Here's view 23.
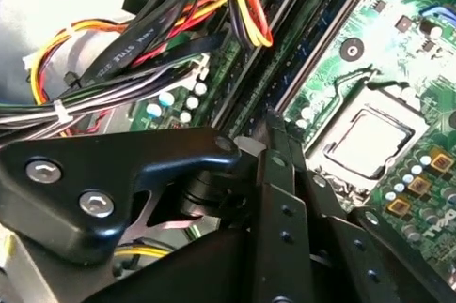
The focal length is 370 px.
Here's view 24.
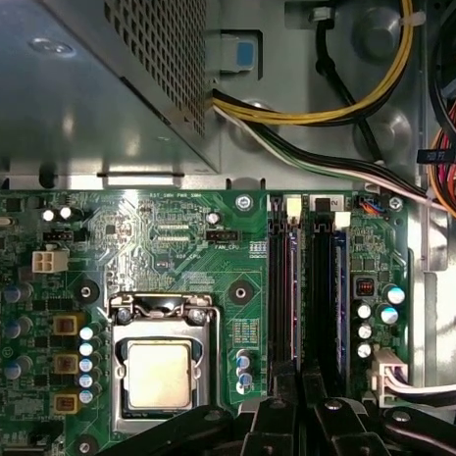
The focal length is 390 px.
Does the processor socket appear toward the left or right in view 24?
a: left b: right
a

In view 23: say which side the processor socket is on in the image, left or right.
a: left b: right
b

